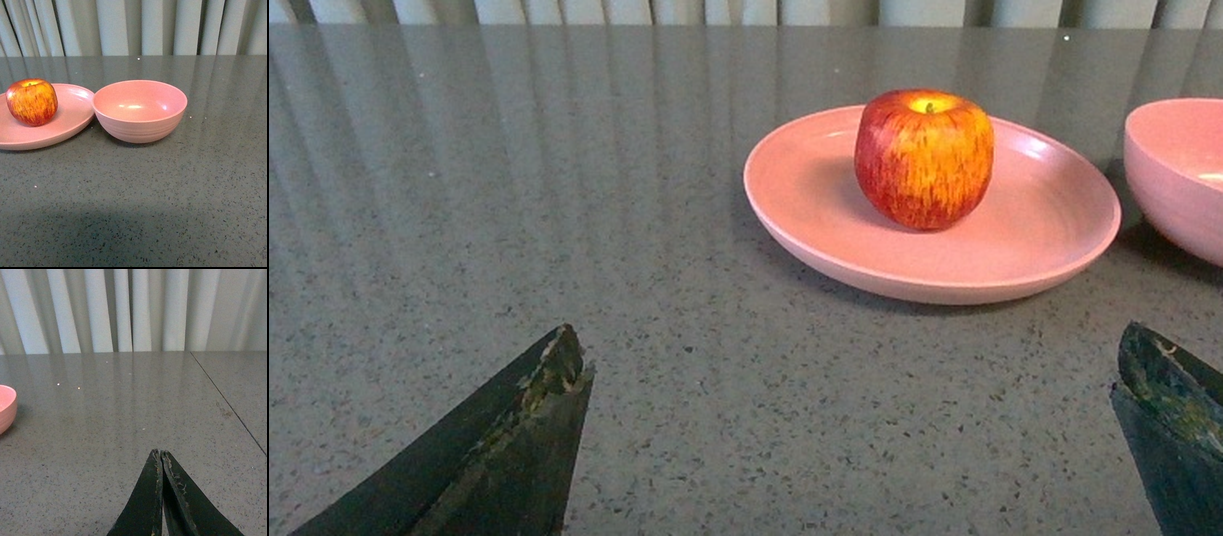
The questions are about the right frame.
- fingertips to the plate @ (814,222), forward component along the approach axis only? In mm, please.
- 213mm
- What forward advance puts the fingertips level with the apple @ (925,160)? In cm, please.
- 19.3cm
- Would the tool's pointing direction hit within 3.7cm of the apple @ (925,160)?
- No
